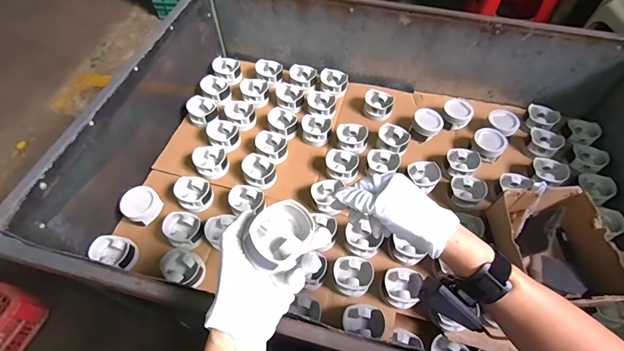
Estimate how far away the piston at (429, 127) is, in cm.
88.5
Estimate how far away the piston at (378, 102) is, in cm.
93.3
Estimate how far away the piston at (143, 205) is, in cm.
75.9
